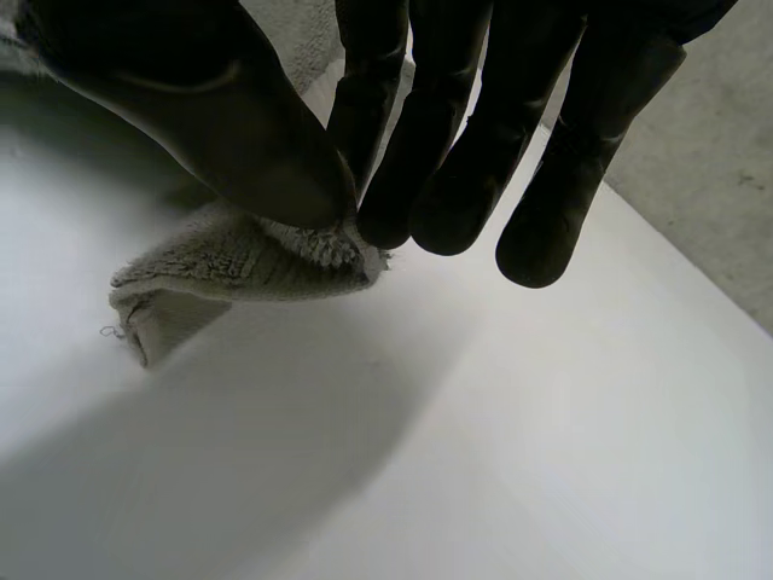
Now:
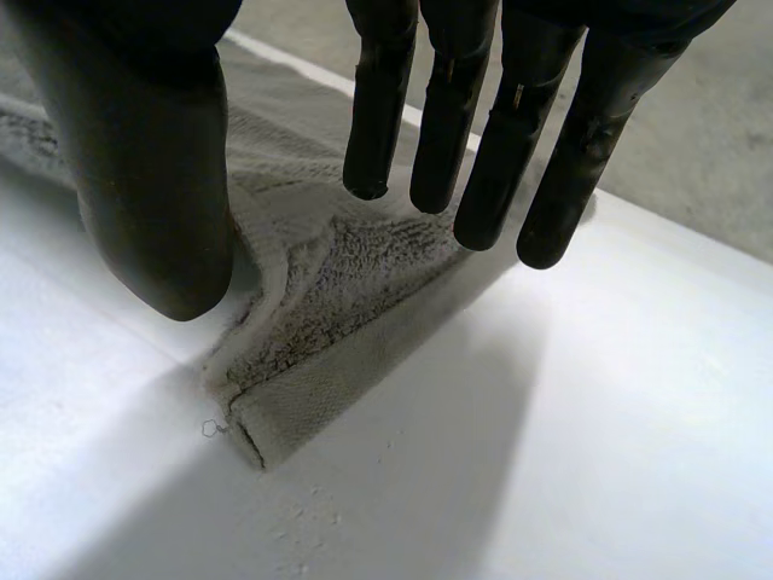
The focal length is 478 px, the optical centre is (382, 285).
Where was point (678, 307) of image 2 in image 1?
[599, 283]
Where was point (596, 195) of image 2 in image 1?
[595, 185]
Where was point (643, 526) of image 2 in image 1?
[481, 370]
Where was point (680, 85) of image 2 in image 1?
[702, 111]
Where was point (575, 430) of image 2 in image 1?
[468, 315]
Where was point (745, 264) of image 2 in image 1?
[693, 279]
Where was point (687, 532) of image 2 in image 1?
[507, 383]
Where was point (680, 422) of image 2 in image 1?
[543, 339]
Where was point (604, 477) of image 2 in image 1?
[472, 342]
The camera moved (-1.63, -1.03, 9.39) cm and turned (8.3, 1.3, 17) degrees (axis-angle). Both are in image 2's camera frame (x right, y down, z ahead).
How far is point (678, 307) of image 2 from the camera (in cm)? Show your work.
Match in image 1: (599, 283)
Lens distortion: small
Without the rotation = (599, 283) rotated by (-8.3, -1.3, -17) degrees = (586, 290)
Disparity in x = 586 − 678 = -92 px
Pixels from centre = 586 − 382 = 204 px
Depth = (focal length × move right − pixels from centre × move ahead) ÷ disparity = (478 × (-1.63) − 204 × 9.39) ÷ (-92) = (-779.14 − 1915.56) ÷ (-92) = -2694.7 ÷ (-92) = 29.3 cm
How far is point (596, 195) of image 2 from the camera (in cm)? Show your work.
Match in image 1: (595, 185)
Lens distortion: small
Without the rotation = (595, 185) rotated by (-8.3, -1.3, -17) degrees = (550, 201)
Disparity in x = 550 − 596 = -46 px
Pixels from centre = 550 − 382 = 168 px
Depth = (focal length × move right − pixels from centre × move ahead) ÷ disparity = (478 × (-1.63) − 168 × 9.39) ÷ (-46) = (-779.14 − 1577.52) ÷ (-46) = -2356.66 ÷ (-46) = 51.2 cm
